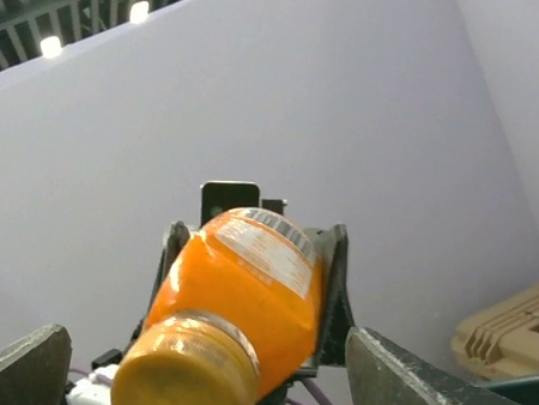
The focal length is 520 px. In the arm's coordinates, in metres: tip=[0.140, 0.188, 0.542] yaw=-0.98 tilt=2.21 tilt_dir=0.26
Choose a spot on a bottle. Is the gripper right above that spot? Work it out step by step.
Bottle: pixel (228, 339)
Spot straight below the gripper: (208, 337)
Offset right in the image: about 0.005 m
Offset up in the image: about 0.002 m
Image right, in the arm's axes = (cos(yaw), sin(yaw)) = (cos(-0.98), sin(-0.98)) = (0.557, -0.830)
Image up, in the arm's axes = (-sin(yaw), cos(yaw)) = (0.830, 0.557)
Move = offset right * image right + offset up * image up = 0.005 * (0.557, -0.830) + 0.002 * (0.830, 0.557) = (0.004, -0.003) m
New position = tip + move = (0.140, 0.188) + (0.004, -0.003) = (0.144, 0.185) m
Distance to move = sqrt(0.004^2 + (-0.003)^2) = 0.005 m
Lined up (within 0.02 m)? 0.005 < 0.02, so yes
